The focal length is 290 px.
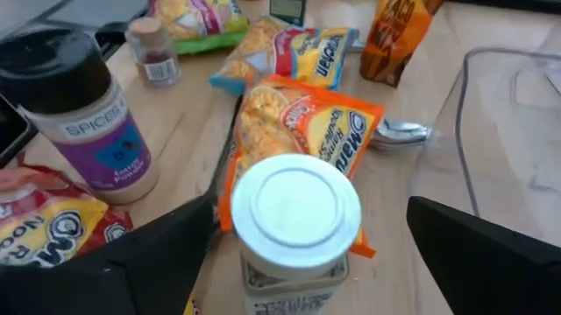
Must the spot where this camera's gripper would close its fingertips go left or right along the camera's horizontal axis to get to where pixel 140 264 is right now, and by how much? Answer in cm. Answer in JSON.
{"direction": "left", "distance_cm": 4.2}

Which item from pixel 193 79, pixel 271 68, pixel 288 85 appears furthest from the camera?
pixel 193 79

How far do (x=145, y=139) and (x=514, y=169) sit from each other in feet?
1.090

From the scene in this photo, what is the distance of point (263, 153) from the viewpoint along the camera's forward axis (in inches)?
7.23

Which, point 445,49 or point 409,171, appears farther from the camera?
point 445,49

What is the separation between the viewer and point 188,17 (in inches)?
12.15

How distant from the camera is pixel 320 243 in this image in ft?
0.297

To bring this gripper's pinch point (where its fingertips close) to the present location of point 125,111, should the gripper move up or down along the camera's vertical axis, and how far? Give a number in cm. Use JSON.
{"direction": "up", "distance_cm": 4.7}

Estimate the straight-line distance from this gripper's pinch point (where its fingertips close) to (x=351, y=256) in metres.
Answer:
0.106

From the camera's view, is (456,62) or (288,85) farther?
(456,62)

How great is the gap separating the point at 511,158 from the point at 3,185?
39.7cm

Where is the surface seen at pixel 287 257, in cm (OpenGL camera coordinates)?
(0.2, -3.0, -8.7)

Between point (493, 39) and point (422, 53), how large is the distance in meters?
0.129

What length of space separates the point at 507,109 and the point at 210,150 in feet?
1.044

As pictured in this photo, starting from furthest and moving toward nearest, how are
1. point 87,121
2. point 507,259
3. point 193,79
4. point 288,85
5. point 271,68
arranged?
point 193,79, point 271,68, point 288,85, point 87,121, point 507,259

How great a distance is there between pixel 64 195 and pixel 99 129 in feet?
0.186

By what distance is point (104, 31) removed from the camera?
1.116 feet

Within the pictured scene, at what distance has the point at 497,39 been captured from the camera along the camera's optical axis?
1.322ft

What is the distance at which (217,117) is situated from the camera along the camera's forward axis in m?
0.271

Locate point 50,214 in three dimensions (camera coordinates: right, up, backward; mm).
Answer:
(-135, -33, -164)

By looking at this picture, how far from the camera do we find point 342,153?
20.0 centimetres

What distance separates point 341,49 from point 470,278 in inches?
9.70

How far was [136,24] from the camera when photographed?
10.23 inches

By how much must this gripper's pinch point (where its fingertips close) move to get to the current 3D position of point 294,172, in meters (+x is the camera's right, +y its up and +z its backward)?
(-0.006, 0.013, 0.004)

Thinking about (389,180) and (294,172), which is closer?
(294,172)

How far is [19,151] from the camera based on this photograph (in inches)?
9.08

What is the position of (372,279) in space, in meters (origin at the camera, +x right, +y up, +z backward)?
(0.061, -0.080, -0.187)
